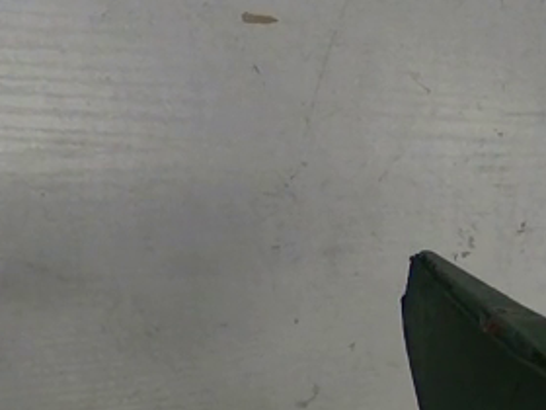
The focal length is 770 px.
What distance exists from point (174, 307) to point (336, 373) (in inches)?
2.48

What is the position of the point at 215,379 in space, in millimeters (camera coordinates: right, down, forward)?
(-19, 58, 256)

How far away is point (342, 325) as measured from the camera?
27.1cm

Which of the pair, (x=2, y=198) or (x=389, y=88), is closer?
(x=2, y=198)

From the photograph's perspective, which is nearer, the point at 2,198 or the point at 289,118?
the point at 2,198

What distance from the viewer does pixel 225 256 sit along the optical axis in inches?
10.06

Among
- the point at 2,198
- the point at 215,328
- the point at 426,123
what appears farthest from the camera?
the point at 426,123

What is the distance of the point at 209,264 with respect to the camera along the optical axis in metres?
0.254

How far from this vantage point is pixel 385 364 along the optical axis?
27.7 centimetres

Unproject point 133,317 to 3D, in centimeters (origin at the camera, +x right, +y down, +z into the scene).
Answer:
(-4.5, 3.6, 24.6)

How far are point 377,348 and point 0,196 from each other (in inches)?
5.46

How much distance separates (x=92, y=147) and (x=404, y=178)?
0.363 feet

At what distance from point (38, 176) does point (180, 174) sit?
0.149 ft

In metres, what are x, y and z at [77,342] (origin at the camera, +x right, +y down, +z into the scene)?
(-0.062, 0.043, 0.240)

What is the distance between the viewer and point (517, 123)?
29.2cm

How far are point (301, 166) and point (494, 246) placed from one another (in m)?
0.082

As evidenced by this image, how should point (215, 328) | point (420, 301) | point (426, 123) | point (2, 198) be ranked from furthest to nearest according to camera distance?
point (426, 123)
point (215, 328)
point (2, 198)
point (420, 301)

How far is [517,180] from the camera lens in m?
0.293

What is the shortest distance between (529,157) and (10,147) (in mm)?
188

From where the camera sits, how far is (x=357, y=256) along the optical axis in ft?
0.892

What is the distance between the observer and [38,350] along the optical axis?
236 mm

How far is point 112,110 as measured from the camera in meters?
0.241
